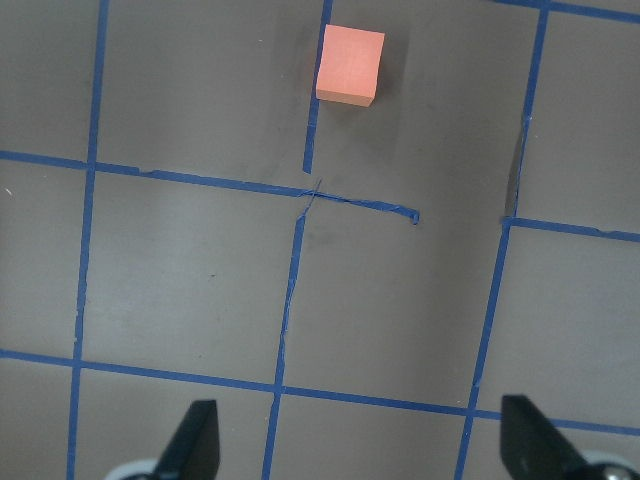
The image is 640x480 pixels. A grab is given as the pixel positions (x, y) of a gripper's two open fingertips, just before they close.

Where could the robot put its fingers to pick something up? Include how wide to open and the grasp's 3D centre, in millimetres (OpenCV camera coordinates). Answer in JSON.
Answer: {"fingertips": [[311, 62], [385, 74]], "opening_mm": 79, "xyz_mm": [28, -180, 488]}

